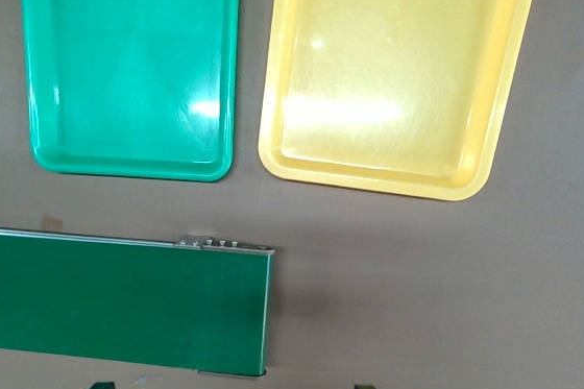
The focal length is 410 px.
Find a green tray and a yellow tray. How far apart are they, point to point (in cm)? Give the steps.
Green tray: at (131, 73), depth ≈ 49.0 cm
Yellow tray: at (386, 87), depth ≈ 46.7 cm
Offset in the image plane ≈ 30.5 cm
Depth offset = 49.0 − 46.7 = 2.3 cm
Straight-line distance = √(offset in the image plane² + depth offset²) = √(30.5² + 2.3²) = 30.6 cm
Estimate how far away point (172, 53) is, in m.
0.480
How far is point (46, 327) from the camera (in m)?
0.495
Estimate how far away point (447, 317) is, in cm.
52.1
